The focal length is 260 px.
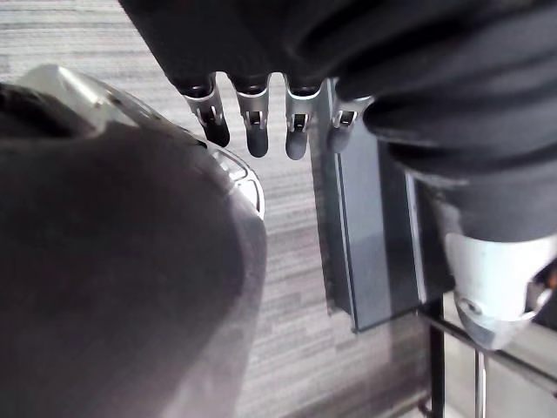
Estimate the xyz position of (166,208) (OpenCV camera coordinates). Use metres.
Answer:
(-0.042, -0.003, 0.093)

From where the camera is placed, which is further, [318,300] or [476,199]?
[318,300]

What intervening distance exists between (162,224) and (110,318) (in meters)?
0.03

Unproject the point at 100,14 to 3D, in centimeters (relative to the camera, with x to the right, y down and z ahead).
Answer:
(-34.4, -37.4, 48.8)

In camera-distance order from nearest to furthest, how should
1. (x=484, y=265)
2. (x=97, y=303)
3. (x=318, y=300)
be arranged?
(x=97, y=303), (x=484, y=265), (x=318, y=300)

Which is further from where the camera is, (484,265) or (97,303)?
(484,265)

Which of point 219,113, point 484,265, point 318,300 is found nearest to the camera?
point 484,265

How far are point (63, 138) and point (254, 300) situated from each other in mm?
89

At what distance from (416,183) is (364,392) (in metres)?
0.64

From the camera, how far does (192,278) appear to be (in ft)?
0.29

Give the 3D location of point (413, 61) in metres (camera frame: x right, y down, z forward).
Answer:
(0.025, -0.031, 0.053)

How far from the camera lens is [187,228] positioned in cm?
9.6

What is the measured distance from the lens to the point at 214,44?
0.239 ft

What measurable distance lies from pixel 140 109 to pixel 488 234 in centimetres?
14.2

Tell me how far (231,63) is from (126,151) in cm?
4.9

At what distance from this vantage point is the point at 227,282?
0.10 metres

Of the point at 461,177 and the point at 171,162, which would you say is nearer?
the point at 461,177

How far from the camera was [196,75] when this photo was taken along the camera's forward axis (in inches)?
3.43

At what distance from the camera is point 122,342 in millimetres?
65

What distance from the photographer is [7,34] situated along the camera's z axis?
17.45 inches

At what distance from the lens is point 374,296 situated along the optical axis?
0.60 m

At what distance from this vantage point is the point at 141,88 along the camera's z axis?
524mm

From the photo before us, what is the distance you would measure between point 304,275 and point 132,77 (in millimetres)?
576
